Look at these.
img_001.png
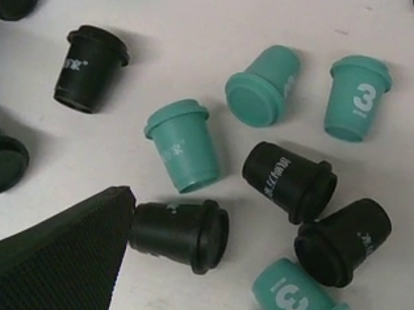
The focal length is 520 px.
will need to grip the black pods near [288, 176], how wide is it 2.8 cm
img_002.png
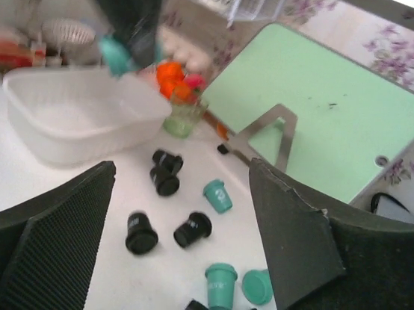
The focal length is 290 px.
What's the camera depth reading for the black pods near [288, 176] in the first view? 26.0 cm
